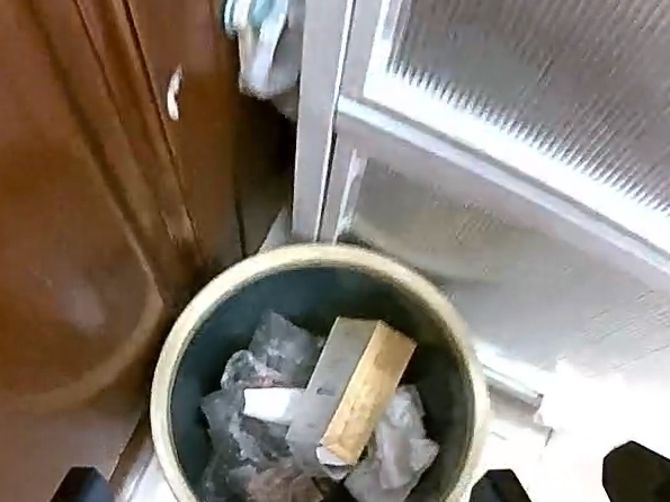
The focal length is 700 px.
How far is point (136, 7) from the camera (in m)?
0.237
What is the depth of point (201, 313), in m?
0.496
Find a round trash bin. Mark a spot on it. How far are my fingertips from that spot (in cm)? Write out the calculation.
Where the fingertips would meet: pixel (282, 490), depth ≈ 13.1 cm
Round trash bin: pixel (313, 284), depth ≈ 53.9 cm
Ahead = object depth - fingertip depth = 53.9 - 13.1 = 40.8 cm
Right of the fingertips ≈ 2.4 cm
Down from the fingertips ≈ -5.4 cm
Distance = √(ahead² + right² + down²) = √(40.8² + 2.4² + (-5.4)²) = 41.2 cm
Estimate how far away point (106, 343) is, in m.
0.401
